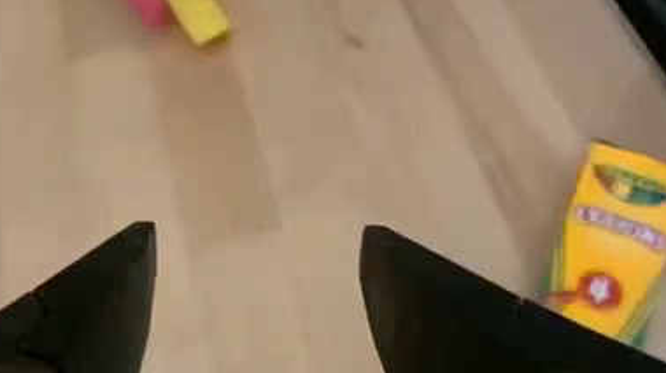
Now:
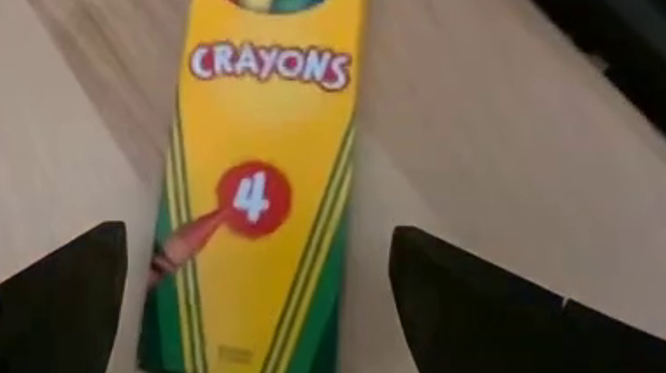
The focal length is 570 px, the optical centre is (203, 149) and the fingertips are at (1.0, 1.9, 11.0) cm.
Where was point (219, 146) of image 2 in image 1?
[585, 259]
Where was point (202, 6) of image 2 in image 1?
[586, 185]
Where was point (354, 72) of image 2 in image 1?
out of view
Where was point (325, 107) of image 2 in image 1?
[649, 258]
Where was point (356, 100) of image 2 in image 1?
out of view
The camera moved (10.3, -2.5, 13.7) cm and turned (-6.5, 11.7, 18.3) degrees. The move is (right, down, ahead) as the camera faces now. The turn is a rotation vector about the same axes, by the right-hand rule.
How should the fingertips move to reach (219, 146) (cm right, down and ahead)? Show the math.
Same point in image 1: (585, 259)
Lens distortion: small
With the camera's turn undone = (585, 259) rotated by (6.5, -11.7, -18.3) degrees = (439, 92)
Parallax in x = 439 - 219 = 220 px
Pixels from centre = 439 - 203 = 236 px
Depth = (focal length * move right - pixels from centre * move ahead) / parallax = (570 * 10.3 - 236 * 13.7) / 220 = (5871 - 3233.2) / 220 = 2637.8 / 220 = 12.0 cm
Right of the camera = (x - centre x) * depth / focal length = (219 - 203) * 12.0 / 570 = 0.3 cm
Down from the camera = (y - centre y) * depth / focal length = (146 - 149) * 12.0 / 570 = -0.1 cm
Offset = (right, down, depth) - fingertips = (0.3, -0.1, 12.0) - (1.0, 1.9, 11.0) = (-0.7, -2.0, 1.0) cm
Between the fingers? no
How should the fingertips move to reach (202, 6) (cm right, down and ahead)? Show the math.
Same point in image 1: (586, 185)
Lens distortion: small
With the camera's turn undone = (586, 185) rotated by (6.5, -11.7, -18.3) degrees = (423, 27)
Parallax in x = 423 - 202 = 221 px
Pixels from centre = 423 - 203 = 220 px
Depth = (focal length * move right - pixels from centre * move ahead) / parallax = (570 * 10.3 - 220 * 13.7) / 221 = (5871 - 3014) / 221 = 2857 / 221 = 12.9 cm
Right of the camera = (x - centre x) * depth / focal length = (202 - 203) * 12.9 / 570 = 0.0 cm
Down from the camera = (y - centre y) * depth / focal length = (6 - 149) * 12.9 / 570 = -3.2 cm
Offset = (right, down, depth) - fingertips = (0.0, -3.2, 12.9) - (1.0, 1.9, 11.0) = (-1.0, -5.1, 1.9) cm
Between the fingers? no
